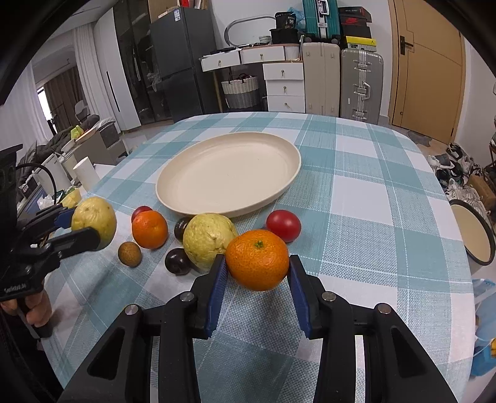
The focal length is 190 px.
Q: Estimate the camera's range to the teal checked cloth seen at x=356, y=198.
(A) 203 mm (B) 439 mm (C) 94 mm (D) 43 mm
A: A
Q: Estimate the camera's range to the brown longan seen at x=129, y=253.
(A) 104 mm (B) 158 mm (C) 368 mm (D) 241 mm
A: B
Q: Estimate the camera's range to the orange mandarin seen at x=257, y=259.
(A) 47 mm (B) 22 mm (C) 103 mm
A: C
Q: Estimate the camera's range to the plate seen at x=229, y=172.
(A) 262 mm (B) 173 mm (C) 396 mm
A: A
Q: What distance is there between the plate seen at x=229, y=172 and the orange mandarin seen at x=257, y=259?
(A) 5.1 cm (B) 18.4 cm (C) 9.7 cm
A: B
